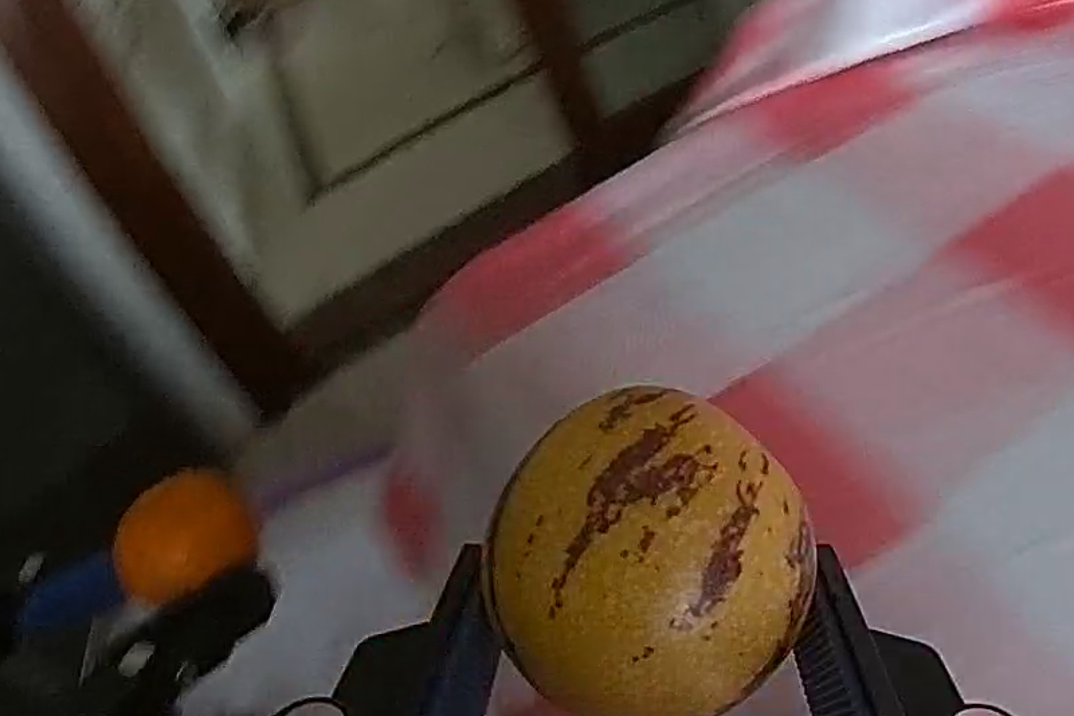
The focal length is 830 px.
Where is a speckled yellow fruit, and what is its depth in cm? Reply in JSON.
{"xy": [653, 543], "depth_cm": 9.6}
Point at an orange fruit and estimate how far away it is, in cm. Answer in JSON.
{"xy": [189, 525], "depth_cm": 18.2}
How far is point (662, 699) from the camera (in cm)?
9.5
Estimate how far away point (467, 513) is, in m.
0.226
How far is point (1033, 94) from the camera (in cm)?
23.4
